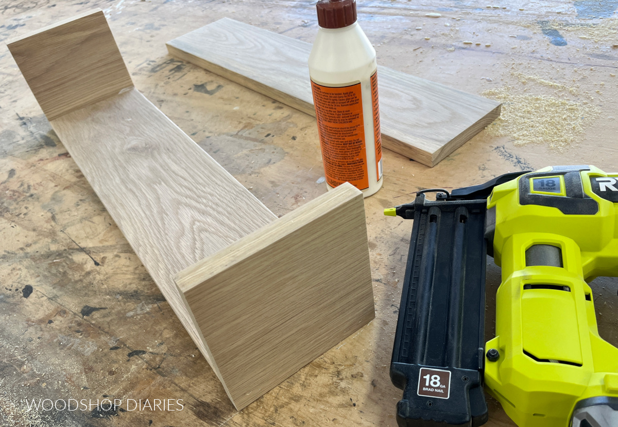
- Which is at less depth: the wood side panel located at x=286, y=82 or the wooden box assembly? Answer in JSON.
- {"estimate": "wooden box assembly"}
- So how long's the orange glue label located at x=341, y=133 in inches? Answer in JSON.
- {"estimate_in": 3.4}
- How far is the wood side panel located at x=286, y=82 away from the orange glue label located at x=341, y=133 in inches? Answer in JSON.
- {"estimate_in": 8.7}
